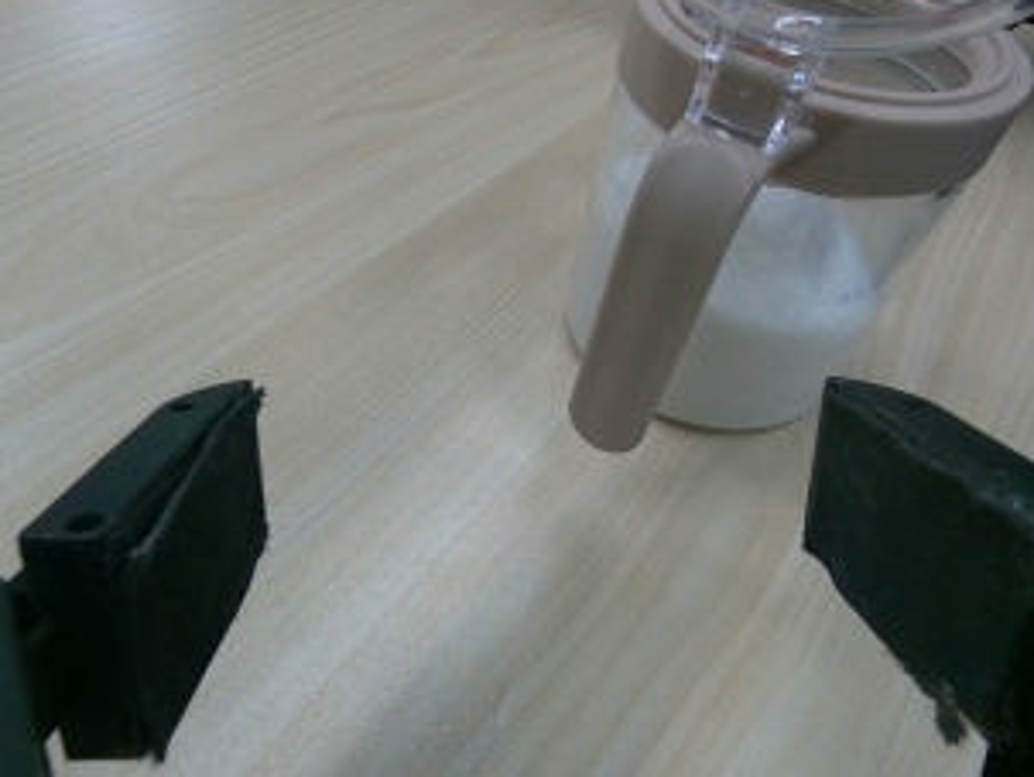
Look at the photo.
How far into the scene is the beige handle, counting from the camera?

4.8 inches

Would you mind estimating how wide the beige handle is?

0.7 inches

